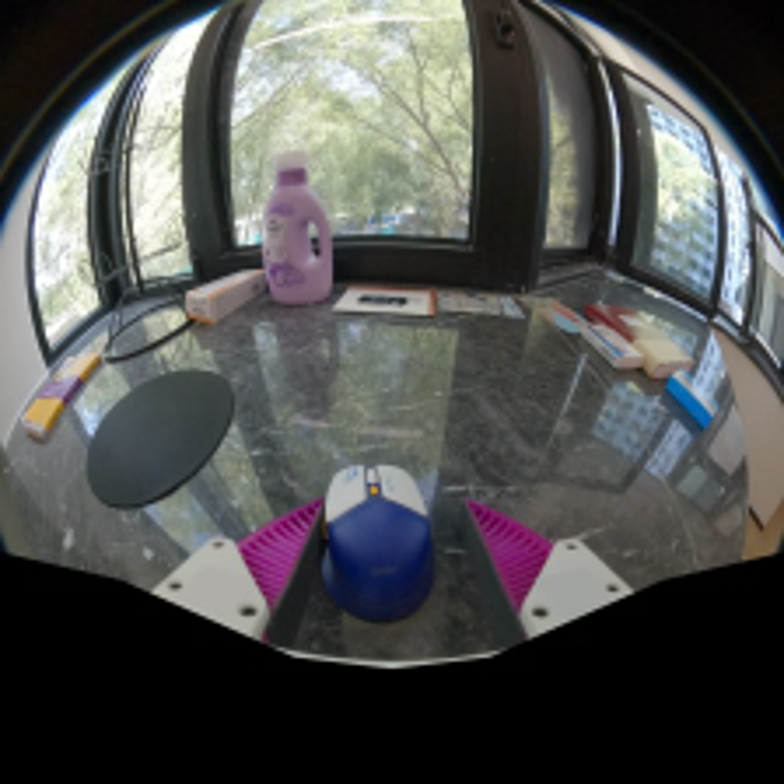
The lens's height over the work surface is 19.1cm.
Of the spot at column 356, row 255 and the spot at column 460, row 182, the spot at column 356, row 255 is lower.
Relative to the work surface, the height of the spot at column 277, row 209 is 17.1cm.
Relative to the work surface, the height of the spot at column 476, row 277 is 2.9cm.
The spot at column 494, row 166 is 25.2cm above the work surface.
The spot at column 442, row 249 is 7.9cm above the work surface.
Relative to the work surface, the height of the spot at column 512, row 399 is 0.0cm.
